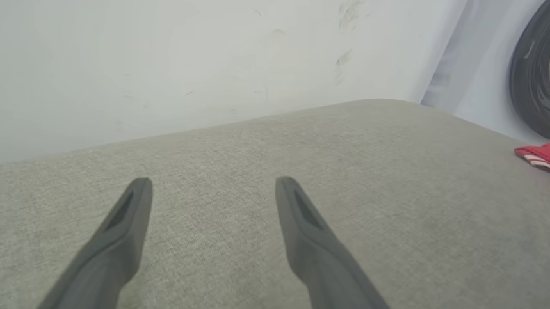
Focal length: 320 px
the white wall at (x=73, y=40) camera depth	13 inches.
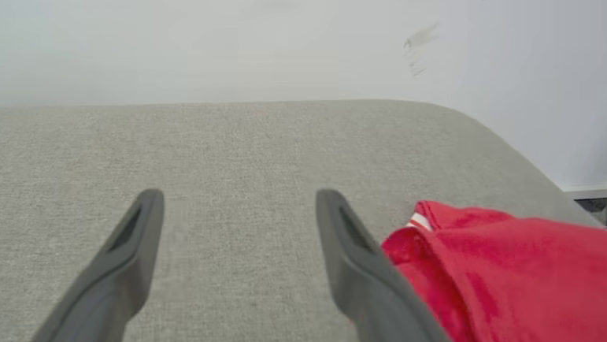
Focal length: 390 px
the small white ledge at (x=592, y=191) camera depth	35 inches.
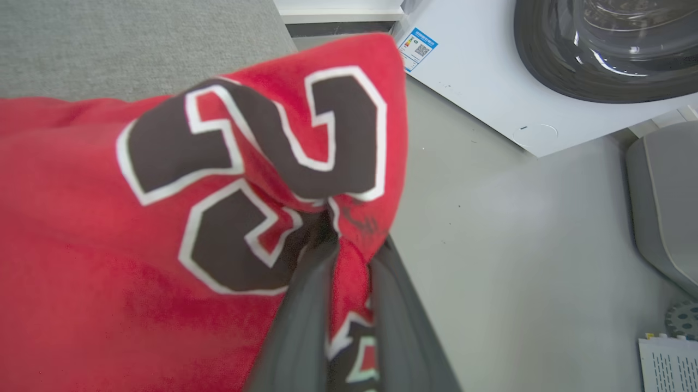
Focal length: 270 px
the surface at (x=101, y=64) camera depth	5 inches.
